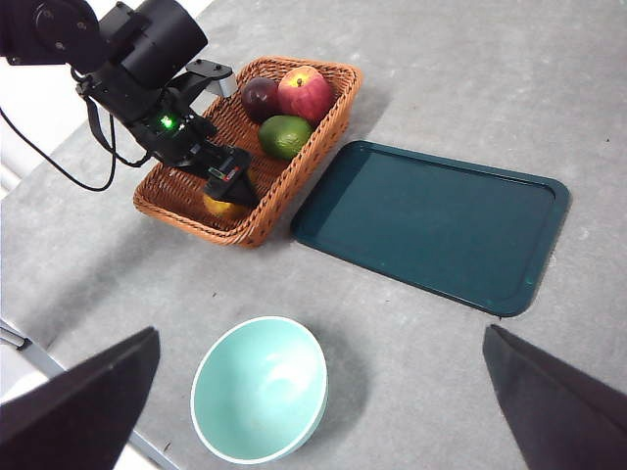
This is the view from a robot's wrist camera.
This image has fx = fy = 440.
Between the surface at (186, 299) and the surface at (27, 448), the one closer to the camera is the surface at (27, 448).
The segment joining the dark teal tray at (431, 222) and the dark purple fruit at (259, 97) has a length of 11.1 in.
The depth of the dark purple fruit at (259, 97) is 22.8 in.
